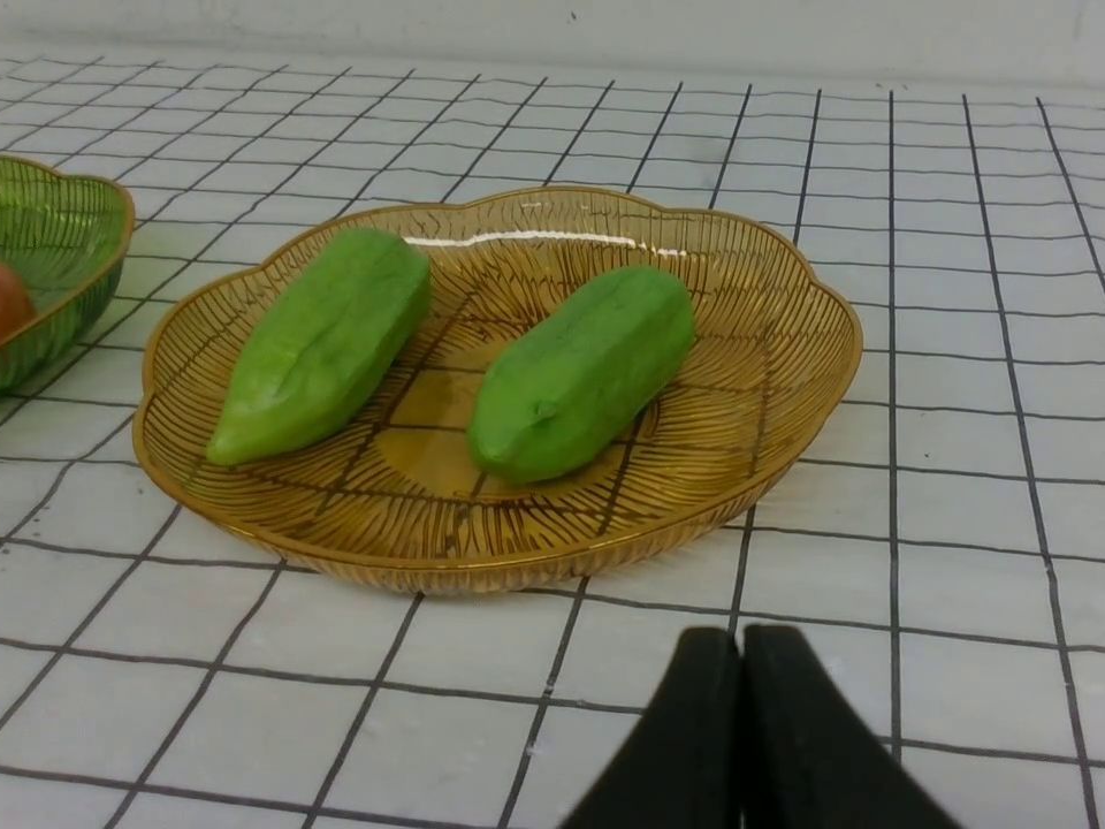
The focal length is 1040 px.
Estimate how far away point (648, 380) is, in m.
0.38
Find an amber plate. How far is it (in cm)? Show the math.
Pixel: (375, 508)
Opposite edges: (133, 439), (861, 345)
Size in the image = sqrt((861 - 133)^2 + (439 - 345)^2) = 734 px
Real size ≈ 24.0 cm
Depth = focal length * real size / size in the image = 1040 * 24.0 / 734 = 34.0 cm
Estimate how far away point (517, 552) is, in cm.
34.0
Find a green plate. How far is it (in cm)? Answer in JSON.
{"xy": [47, 220], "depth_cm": 49.1}
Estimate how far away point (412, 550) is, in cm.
34.0
